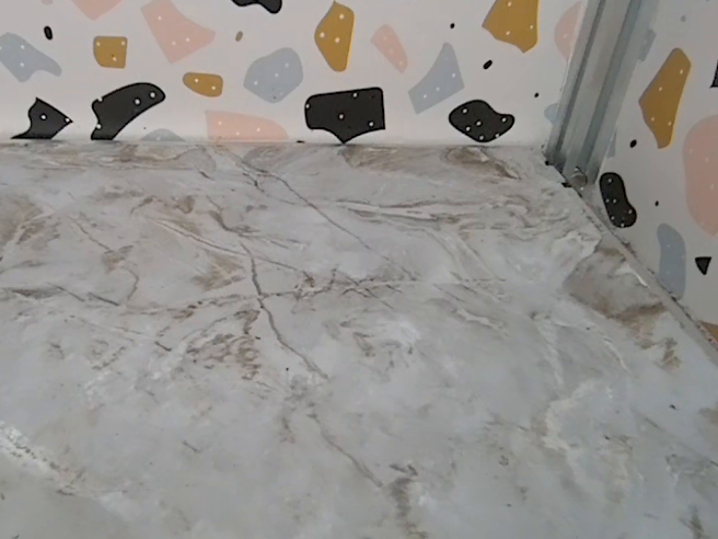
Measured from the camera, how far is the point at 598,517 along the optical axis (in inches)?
10.57

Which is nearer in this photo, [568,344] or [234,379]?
[234,379]

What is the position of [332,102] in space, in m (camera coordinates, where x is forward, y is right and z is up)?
(0.508, -0.021, 0.106)

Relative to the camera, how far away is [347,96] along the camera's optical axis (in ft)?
1.67

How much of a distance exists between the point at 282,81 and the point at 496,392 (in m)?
0.27

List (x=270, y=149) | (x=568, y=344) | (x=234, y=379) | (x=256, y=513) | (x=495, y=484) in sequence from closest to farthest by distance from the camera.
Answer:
1. (x=256, y=513)
2. (x=495, y=484)
3. (x=234, y=379)
4. (x=568, y=344)
5. (x=270, y=149)

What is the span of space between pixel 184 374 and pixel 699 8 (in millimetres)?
370

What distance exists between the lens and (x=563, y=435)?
0.983 ft

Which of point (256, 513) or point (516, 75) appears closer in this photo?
point (256, 513)

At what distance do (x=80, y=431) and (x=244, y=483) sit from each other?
2.52 inches

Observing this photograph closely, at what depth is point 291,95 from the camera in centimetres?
49.9

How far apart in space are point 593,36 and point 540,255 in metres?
0.18

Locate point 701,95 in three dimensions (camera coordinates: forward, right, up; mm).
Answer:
(463, 198, 95)

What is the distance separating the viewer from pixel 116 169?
416 mm

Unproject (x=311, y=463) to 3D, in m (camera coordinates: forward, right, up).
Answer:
(0.266, -0.019, -0.067)

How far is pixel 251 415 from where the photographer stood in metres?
0.28

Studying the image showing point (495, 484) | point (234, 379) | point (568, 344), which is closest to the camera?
point (495, 484)

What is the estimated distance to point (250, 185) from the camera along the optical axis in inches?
16.61

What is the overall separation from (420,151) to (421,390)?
0.22 metres

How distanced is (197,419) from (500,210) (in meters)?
0.23

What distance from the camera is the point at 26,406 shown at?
0.26 meters

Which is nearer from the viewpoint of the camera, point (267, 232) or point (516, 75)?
point (267, 232)

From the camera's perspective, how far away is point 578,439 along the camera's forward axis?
298mm
